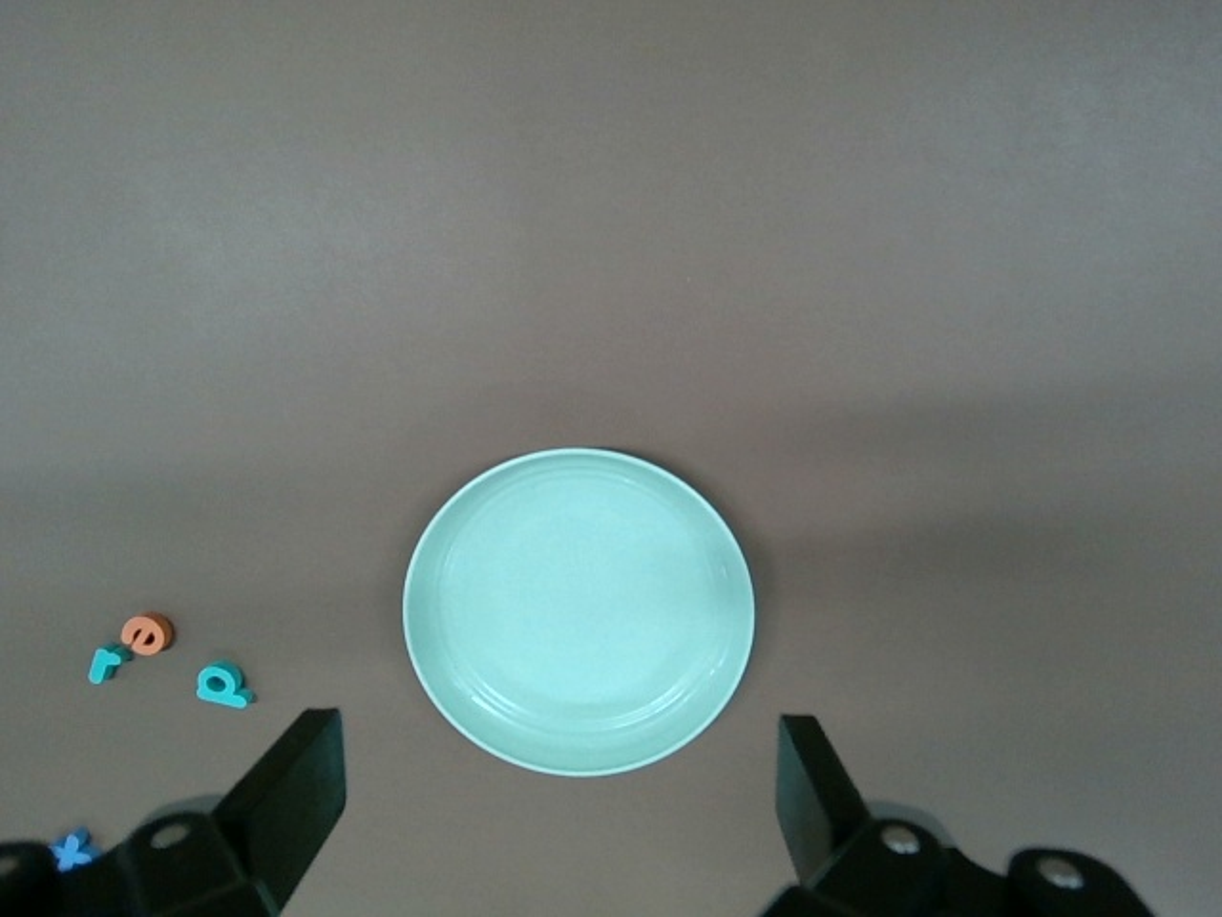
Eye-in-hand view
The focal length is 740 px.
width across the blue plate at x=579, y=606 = 20 cm.
